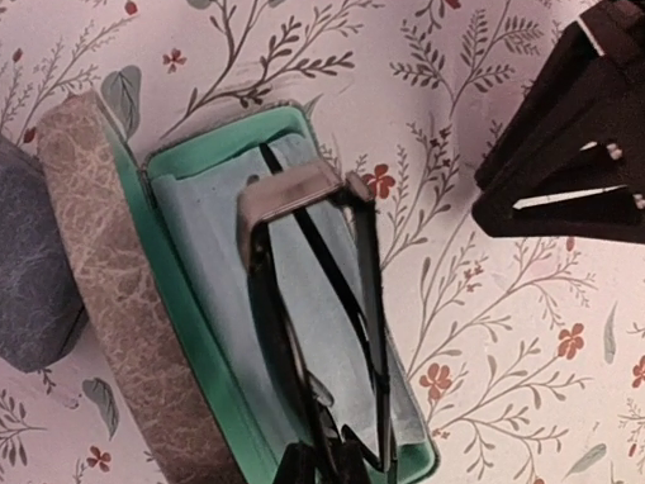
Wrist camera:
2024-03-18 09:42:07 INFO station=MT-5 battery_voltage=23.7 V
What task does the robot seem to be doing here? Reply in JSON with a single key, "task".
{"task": "putting a pair of glasses into an open case or taking them out"}
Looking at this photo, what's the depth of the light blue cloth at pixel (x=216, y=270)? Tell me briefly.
Roughly 14.8 centimeters from the viewpoint.
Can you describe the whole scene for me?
An open case with a marbled brownish-grey outside and a green lining lies on a pale surface patterned with red flowers and grey leaves. A light blue cloth is inside it, and a pair of dark glasses is above the cloth. A dark gripper part comes in from the right, and a dark grey object sits at the left edge.
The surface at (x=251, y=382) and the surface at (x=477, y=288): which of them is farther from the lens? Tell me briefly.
The surface at (x=477, y=288), by depth.
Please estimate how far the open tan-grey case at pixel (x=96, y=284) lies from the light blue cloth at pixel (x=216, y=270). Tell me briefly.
roughly 6.5 centimeters
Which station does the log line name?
The log line names station MT-5.
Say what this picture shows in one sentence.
A pair of dark-framed glasses is held over an open glasses case with a green lining and a light blue cloth inside, on a floral surface.
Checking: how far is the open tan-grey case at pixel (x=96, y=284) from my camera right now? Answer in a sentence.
I'd estimate 8.3 centimeters.
